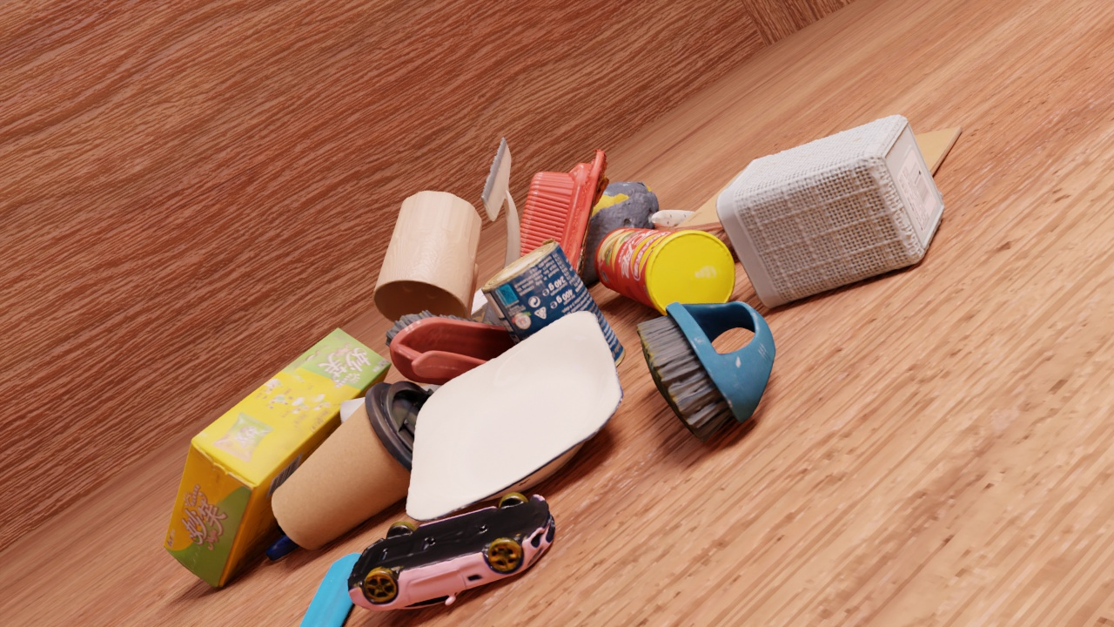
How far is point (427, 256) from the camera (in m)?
0.699
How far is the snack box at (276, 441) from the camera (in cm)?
75.2
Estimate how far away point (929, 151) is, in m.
0.699
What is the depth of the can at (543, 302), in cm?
65.7
